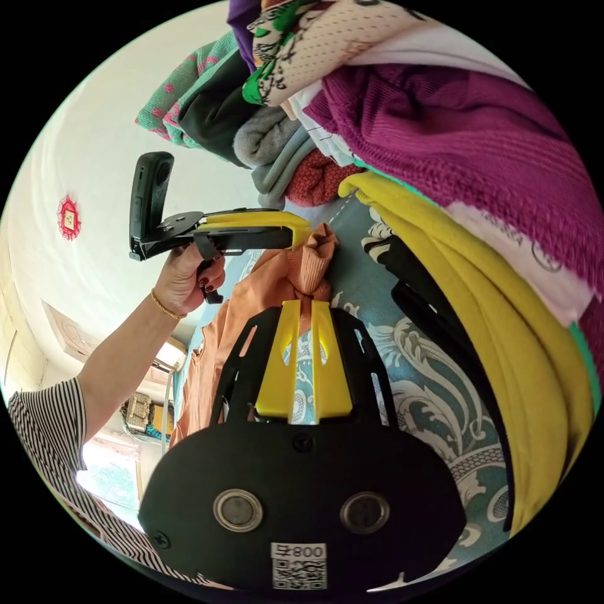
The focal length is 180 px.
Measured from the camera, the farther of the surface at 327,206 and the surface at 423,417 is the surface at 327,206.
Relative to the camera, the surface at 245,199 sits at a depth of 76.8 cm.
The distance between the lens and the surface at 201,409 is 54.9 cm.
